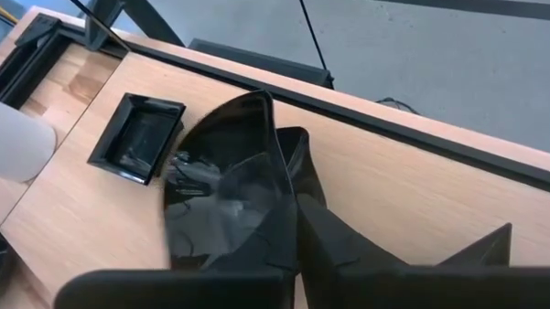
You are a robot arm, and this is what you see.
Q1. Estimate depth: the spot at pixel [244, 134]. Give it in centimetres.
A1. Approximately 15.7 cm

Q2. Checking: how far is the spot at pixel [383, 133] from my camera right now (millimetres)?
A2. Approximately 176 mm

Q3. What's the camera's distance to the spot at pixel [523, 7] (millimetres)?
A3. Approximately 1063 mm

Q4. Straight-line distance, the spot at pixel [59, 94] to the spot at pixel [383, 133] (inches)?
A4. Approximately 15.3 in

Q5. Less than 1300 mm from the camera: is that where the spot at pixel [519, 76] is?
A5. Yes

